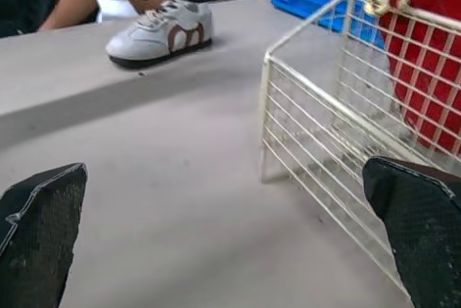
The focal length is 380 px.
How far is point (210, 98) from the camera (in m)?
0.42
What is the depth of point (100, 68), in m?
0.49
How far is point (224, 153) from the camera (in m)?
0.34
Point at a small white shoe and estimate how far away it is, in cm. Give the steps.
Location: (161, 42)
Endpoints: (105, 50), (211, 14)
Size in the image = √((211 - 105)² + (50 - 14)²) = 112 px
Physical size ≈ 15.1 cm
Distance from the camera = focal length × physical size / size in the image = 380 × 15.1 / 112 = 51.2 cm
